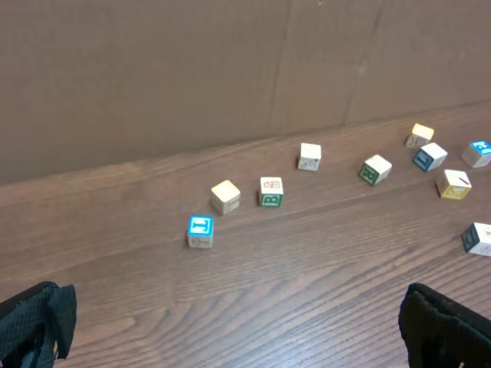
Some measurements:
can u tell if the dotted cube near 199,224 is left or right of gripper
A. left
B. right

A

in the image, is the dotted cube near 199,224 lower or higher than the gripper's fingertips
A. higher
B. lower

A

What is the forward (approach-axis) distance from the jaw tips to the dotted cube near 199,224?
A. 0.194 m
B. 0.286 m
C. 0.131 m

B

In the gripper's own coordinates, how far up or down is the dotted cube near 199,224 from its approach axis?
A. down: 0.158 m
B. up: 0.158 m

A

